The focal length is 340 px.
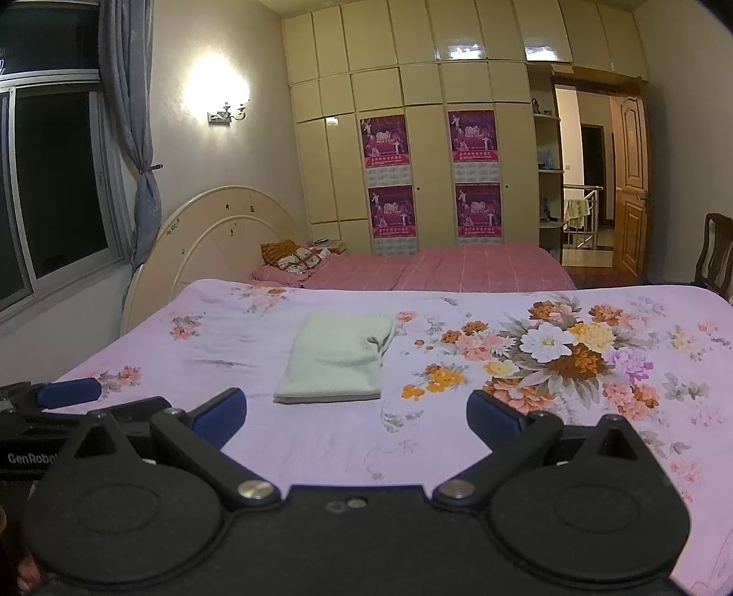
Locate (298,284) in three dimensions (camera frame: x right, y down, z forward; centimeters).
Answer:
(-38.5, -17.9, 207.1)

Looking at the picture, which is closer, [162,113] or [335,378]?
[335,378]

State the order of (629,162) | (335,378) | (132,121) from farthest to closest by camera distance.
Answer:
(629,162)
(132,121)
(335,378)

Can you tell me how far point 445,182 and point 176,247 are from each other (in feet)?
6.996

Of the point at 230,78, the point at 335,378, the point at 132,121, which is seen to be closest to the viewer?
the point at 335,378

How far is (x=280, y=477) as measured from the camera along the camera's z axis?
16.23 inches

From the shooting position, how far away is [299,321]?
0.849 metres

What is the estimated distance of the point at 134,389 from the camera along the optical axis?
1.985ft

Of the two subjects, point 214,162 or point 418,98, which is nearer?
point 214,162

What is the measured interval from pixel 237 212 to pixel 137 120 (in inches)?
36.50

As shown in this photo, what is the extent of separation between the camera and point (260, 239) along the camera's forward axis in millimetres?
2233

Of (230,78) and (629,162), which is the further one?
(629,162)

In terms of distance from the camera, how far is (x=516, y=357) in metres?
0.595

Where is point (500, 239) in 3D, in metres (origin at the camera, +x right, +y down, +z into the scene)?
(1.223, -0.650, 2.747)

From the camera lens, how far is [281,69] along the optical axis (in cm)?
234.8

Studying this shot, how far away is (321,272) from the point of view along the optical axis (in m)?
2.292

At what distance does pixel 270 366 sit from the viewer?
0.671 m

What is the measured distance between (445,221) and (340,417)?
2583mm

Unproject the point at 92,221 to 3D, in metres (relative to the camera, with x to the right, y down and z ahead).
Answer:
(-1.213, -0.418, 1.145)

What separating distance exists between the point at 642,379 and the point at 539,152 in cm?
287.1

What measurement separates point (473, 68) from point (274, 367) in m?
2.787

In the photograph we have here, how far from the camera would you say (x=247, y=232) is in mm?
2079

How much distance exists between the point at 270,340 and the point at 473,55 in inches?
109.06
